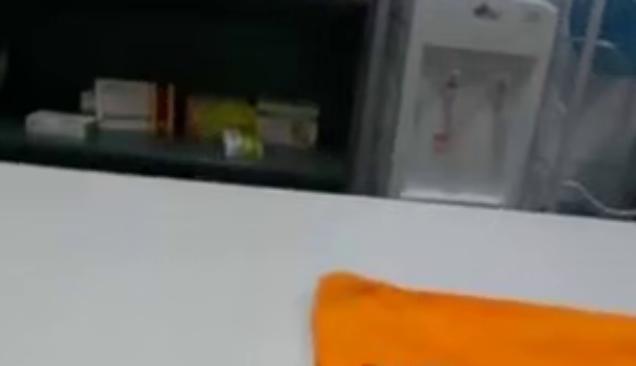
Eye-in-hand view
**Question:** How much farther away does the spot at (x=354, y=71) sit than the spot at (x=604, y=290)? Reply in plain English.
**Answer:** My estimate is 122 cm.

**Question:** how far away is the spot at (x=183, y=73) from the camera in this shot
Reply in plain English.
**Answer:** Close to 178 cm.

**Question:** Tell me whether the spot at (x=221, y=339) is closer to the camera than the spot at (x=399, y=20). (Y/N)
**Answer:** Y.

